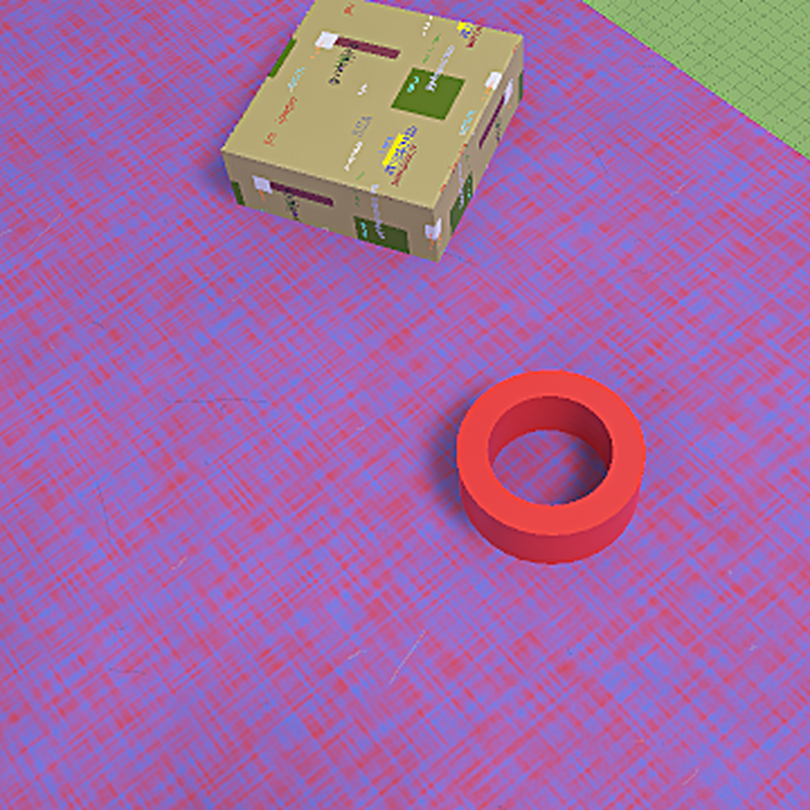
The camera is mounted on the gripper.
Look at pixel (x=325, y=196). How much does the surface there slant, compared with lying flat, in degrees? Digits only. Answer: 90
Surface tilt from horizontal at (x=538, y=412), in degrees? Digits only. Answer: 90
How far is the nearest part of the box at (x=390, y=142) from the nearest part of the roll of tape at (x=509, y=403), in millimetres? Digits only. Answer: 56
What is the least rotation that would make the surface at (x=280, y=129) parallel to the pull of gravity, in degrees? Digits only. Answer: 90
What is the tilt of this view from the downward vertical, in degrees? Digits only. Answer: 30
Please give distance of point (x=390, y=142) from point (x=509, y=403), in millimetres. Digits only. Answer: 92
